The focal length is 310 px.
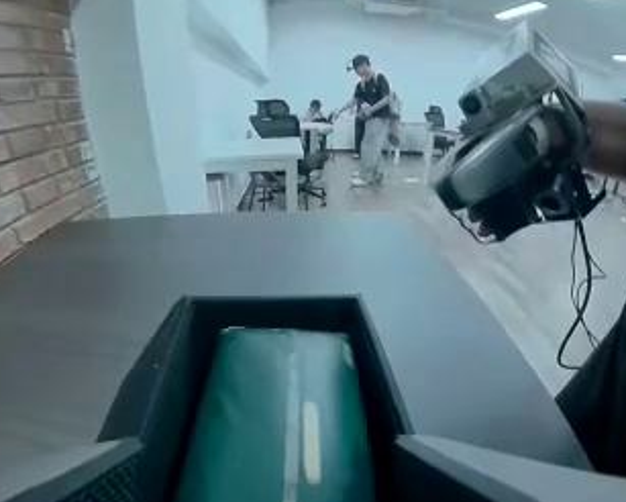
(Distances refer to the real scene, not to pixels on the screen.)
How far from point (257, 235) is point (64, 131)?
0.565 metres

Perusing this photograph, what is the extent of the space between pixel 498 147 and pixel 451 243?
239.1 cm

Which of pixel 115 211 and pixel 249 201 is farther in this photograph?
pixel 249 201

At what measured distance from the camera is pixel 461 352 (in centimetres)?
28.1

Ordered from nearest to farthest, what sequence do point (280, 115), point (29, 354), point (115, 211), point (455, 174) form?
1. point (455, 174)
2. point (29, 354)
3. point (115, 211)
4. point (280, 115)

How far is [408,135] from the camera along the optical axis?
5.004 metres

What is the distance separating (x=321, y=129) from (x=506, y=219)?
334.0 centimetres

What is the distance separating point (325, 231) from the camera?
543 mm

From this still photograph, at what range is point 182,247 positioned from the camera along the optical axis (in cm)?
46.7

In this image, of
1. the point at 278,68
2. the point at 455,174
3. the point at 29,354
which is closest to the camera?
the point at 455,174

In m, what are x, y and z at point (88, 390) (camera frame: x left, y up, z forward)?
(0.195, -0.118, 0.206)

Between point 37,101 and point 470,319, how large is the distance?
2.878 ft

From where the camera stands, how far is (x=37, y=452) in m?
0.145

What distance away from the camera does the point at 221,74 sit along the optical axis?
2275 mm

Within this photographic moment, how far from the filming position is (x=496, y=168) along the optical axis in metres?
0.203

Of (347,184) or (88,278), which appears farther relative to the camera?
(347,184)

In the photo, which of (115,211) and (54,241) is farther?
(115,211)

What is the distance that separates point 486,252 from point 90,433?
260.6 cm

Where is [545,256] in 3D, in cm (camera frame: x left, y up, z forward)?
(-190.5, 1.5, 229.8)

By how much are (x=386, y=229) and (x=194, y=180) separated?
0.742 metres

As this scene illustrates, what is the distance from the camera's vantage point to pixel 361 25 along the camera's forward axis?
4464 millimetres

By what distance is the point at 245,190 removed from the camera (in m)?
2.885

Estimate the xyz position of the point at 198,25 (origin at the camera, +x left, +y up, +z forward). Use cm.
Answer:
(57.3, 126.5, 147.0)
